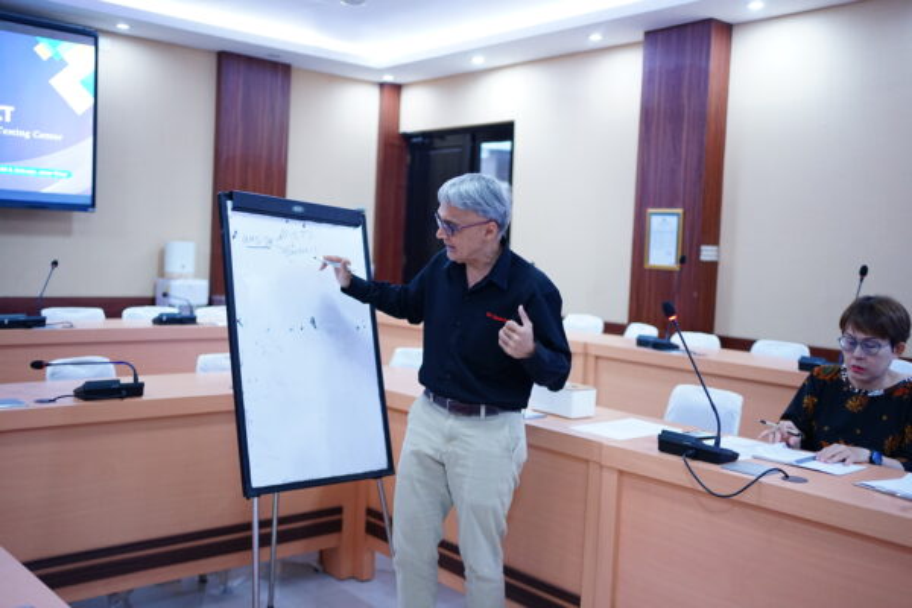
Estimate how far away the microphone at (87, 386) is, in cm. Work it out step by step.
Edges: (30, 367), (134, 365)
Real size across the line of sight ≈ 35.8 cm
Size in pixels = √((134 − 30)² + (367 − 365)²) = 104 px
Focal length ≈ 890 px
Distance = focal length × real size ÷ size in pixels = 890 × 35.8 ÷ 104 = 306.4 cm
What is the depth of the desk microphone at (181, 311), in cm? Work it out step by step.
Edges: (152, 319), (196, 319)
Real size across the line of sight ≈ 23.5 cm
Size in pixels = 196 − 152 = 44 px
Distance = focal length × real size ÷ size in pixels = 890 × 23.5 ÷ 44 = 475.3 cm
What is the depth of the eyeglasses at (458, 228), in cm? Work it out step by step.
Edges: (435, 213), (494, 222)
Real size across the line of sight ≈ 17.3 cm
Size in pixels = √((494 − 435)² + (222 − 213)²) = 60 px
Distance = focal length × real size ÷ size in pixels = 890 × 17.3 ÷ 60 = 256.6 cm
